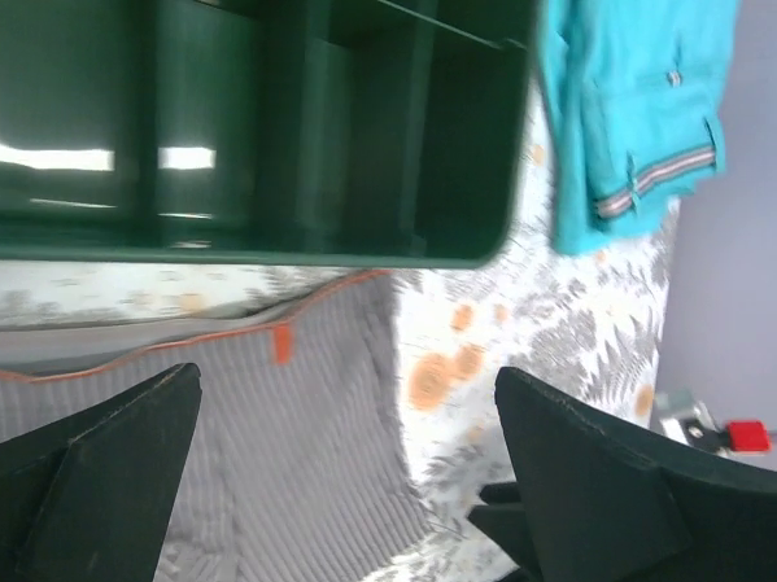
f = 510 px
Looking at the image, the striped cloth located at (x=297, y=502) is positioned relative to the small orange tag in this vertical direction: down.
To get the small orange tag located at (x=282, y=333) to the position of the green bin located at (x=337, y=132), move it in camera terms 3.4 cm right, 11.8 cm up and 1.0 cm back.
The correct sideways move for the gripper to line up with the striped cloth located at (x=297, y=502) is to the left.
